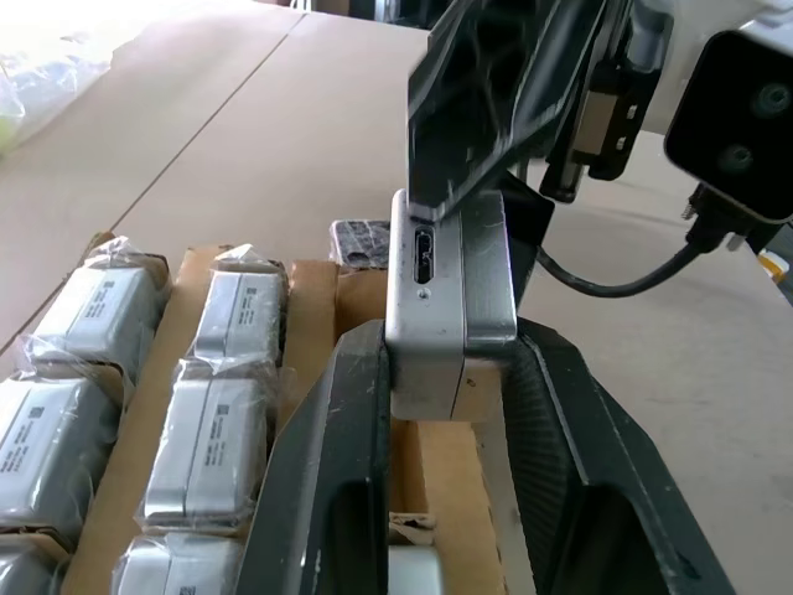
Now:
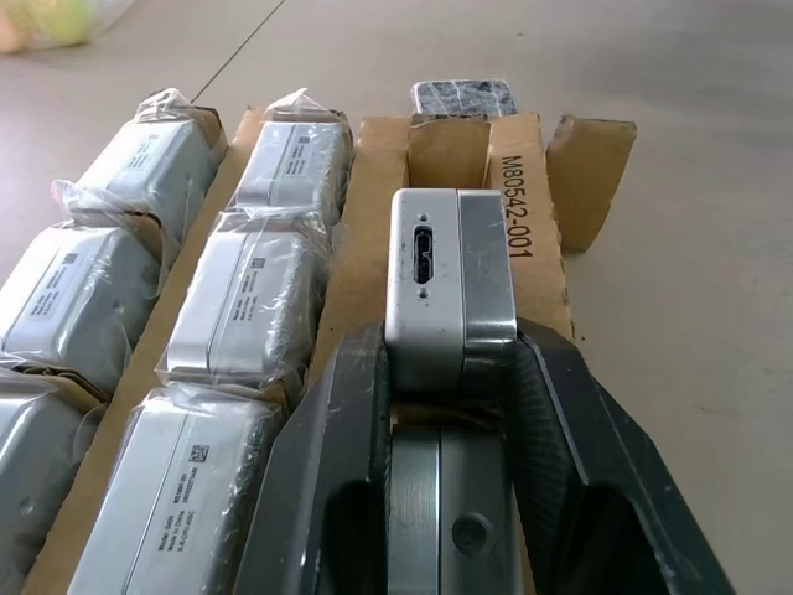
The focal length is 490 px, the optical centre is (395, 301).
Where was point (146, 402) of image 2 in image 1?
[131, 551]
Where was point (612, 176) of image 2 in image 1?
hidden
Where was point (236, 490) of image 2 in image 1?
out of view
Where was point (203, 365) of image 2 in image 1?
[179, 508]
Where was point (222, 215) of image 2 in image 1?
[182, 362]
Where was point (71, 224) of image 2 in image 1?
[31, 376]
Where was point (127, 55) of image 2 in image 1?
[45, 173]
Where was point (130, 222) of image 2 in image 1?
[93, 372]
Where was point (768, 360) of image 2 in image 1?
hidden
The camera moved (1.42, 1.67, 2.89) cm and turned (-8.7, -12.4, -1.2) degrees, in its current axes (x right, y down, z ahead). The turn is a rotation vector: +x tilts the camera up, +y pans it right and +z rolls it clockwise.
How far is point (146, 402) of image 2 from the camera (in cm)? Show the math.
In image 1: (131, 551)
Lens distortion: small
Corrected for the turn = (131, 551) rotated by (8.7, 12.4, 1.2) degrees = (263, 443)
Shift in x = 263 - 146 = 117 px
Pixels from centre = 263 - 395 = -132 px
Depth = (focal length * move right - pixels from centre * move ahead) / shift = (490 * 1.42 - (-132) * 2.89) / 117 = (695.8 - (-381.48)) / 117 = 1077.28 / 117 = 9.2 cm
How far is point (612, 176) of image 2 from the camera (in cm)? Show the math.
In image 1: hidden, so can't triangulate
Depth by eye: about 15.1 cm
